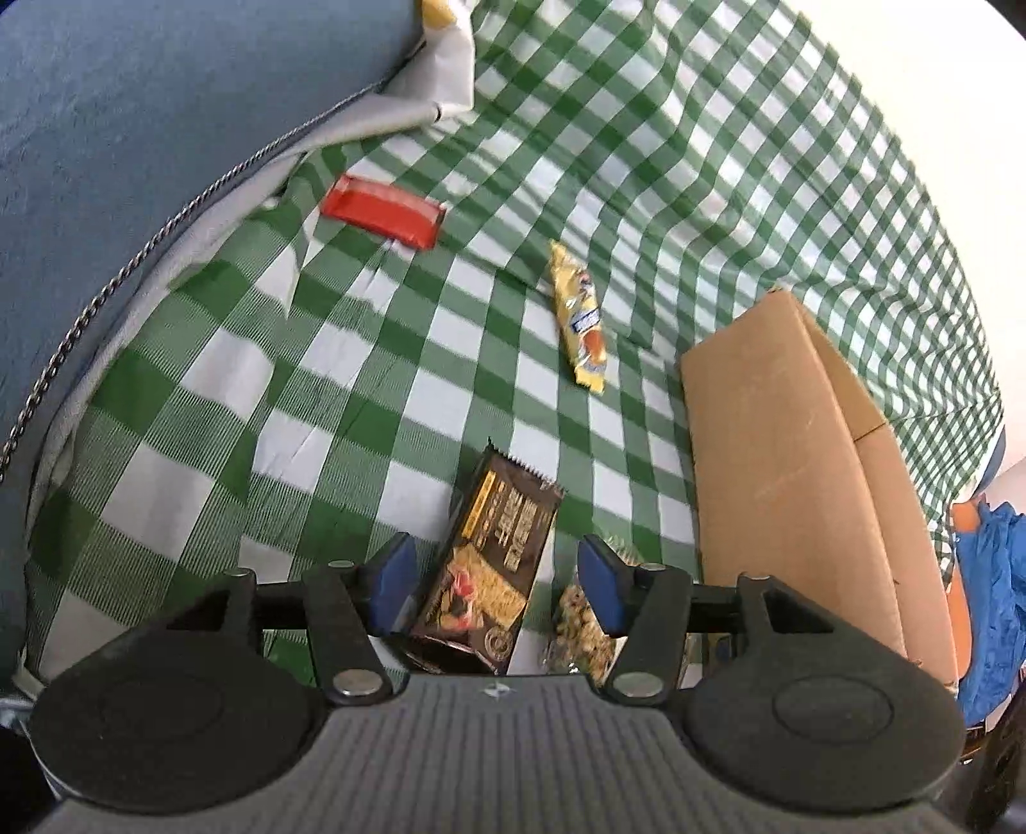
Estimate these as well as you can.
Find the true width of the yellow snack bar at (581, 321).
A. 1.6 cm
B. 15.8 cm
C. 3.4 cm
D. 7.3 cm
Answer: C.
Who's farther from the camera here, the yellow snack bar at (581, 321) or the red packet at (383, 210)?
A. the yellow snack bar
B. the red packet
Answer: A.
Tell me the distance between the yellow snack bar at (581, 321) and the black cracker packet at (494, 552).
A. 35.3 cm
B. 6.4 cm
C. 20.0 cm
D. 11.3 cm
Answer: C.
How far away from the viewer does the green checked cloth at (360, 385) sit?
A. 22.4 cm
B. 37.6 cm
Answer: A.
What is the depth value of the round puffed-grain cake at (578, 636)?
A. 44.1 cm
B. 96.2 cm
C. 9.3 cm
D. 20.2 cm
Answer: D.
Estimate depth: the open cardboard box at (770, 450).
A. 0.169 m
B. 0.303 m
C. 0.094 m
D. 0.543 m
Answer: B.
